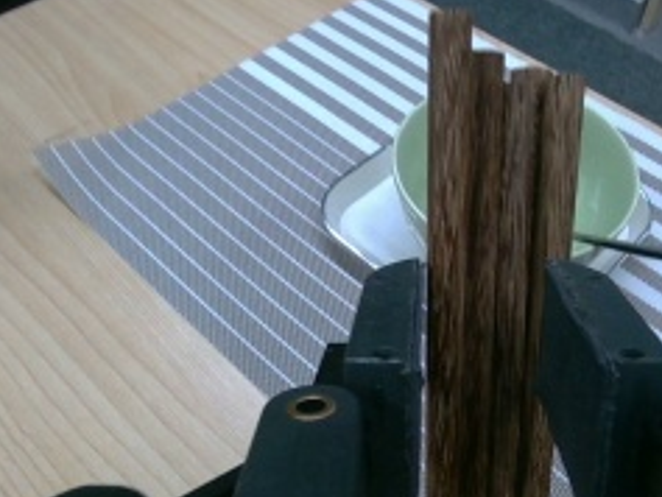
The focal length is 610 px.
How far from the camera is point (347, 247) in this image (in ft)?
1.08

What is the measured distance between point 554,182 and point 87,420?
0.893 ft

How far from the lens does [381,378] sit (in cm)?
7.2

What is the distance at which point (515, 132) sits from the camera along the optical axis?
9.0 centimetres

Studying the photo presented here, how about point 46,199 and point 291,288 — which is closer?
point 291,288

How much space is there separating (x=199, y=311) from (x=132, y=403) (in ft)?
0.18

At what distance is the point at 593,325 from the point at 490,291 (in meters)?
0.02

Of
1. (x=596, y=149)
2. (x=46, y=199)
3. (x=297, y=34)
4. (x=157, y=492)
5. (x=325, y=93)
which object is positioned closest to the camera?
(x=157, y=492)

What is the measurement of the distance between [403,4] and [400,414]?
475 mm

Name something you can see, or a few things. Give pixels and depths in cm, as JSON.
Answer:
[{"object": "bowl", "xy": [601, 180], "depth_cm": 29.9}, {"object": "sticks", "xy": [498, 283], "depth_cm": 9.4}]

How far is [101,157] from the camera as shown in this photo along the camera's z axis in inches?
16.12

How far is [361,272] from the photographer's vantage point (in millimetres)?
338

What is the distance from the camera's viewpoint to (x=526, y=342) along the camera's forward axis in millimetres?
95

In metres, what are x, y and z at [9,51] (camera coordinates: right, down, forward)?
(-0.226, -0.141, 0.482)

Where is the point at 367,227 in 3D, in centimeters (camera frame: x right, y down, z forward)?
(2.2, -1.2, 35.5)

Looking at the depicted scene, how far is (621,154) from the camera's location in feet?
0.94

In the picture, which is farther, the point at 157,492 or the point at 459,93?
the point at 157,492

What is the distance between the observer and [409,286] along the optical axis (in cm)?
9.2
